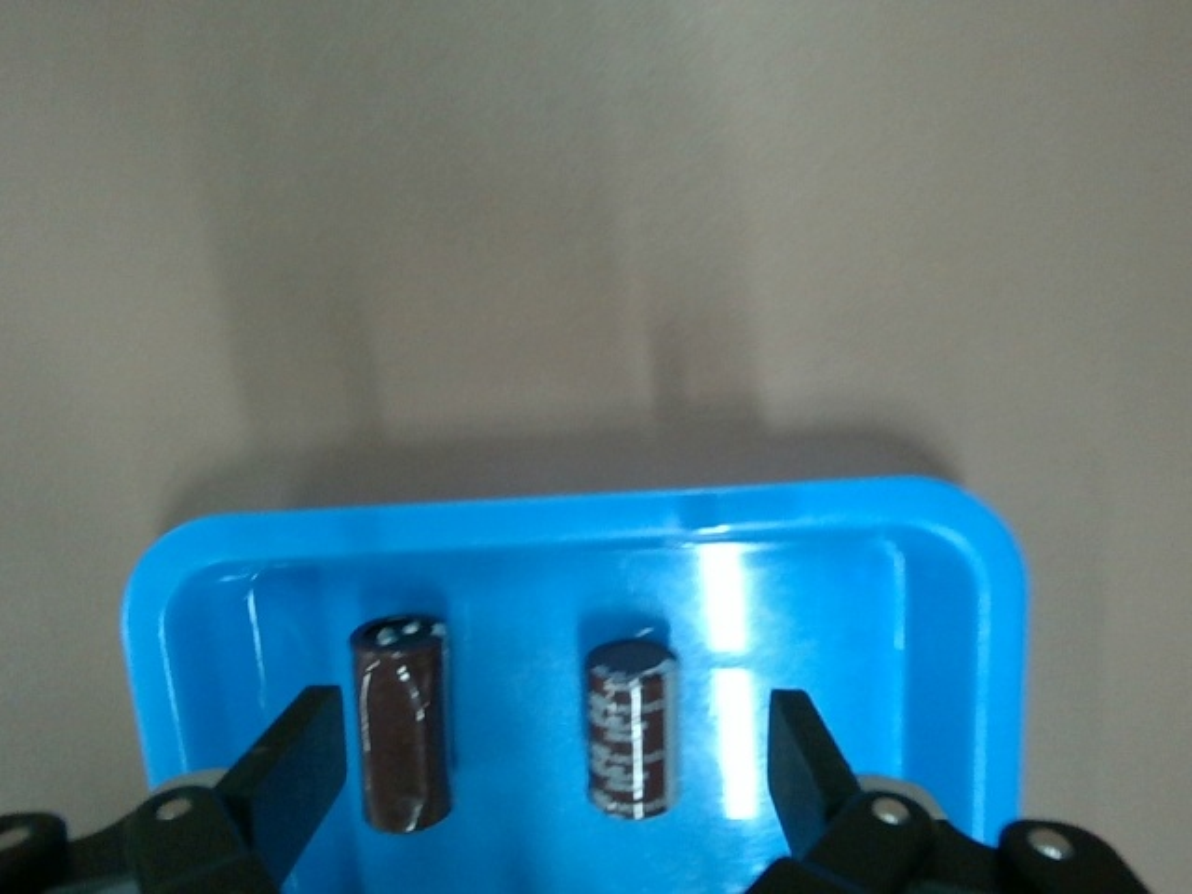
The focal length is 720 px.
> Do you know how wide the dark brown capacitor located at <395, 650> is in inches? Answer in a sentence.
From the image, the width of the dark brown capacitor located at <395, 650> is estimated at 1.0 in.
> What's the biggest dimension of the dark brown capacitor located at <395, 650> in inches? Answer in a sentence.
In the real world, the longest dimension of the dark brown capacitor located at <395, 650> is about 2.6 in.
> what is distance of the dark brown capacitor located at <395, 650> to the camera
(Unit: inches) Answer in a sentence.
The depth of the dark brown capacitor located at <395, 650> is 8.5 in.
